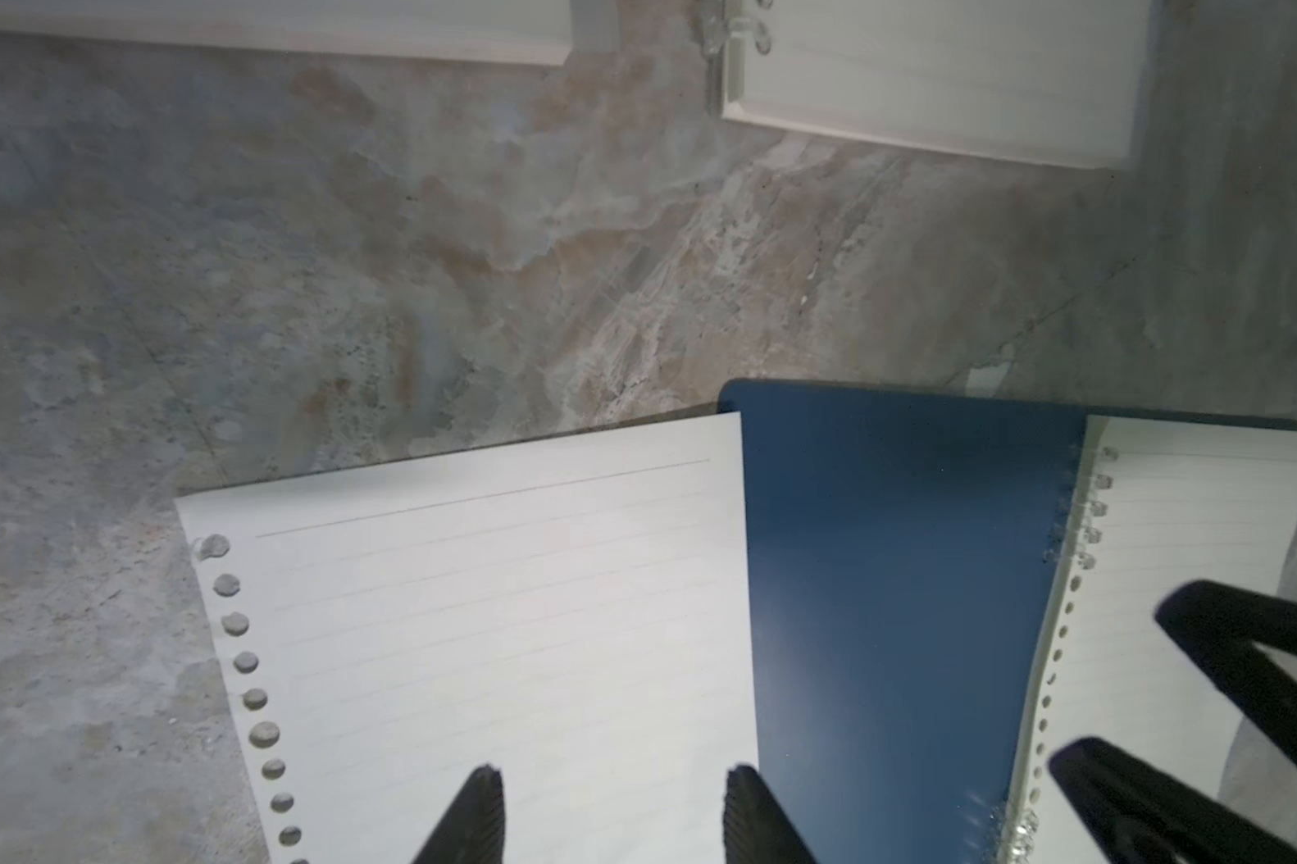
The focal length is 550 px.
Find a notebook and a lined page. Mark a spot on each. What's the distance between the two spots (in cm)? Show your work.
Notebook: at (958, 62), depth ~ 16.1 cm
Lined page: at (493, 605), depth ~ 15.7 cm
Offset in the image plane ~ 20.0 cm
Depth offset = 16.1 - 15.7 = 0.4 cm
Total distance = sqrt(offset in the image plane**2 + depth offset**2) = sqrt(20.0**2 + 0.4**2) = 20.0 cm
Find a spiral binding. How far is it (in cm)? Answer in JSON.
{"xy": [1078, 534], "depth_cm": 21.9}
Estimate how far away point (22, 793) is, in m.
0.134
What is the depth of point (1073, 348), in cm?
20.1
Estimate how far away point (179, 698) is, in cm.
13.9
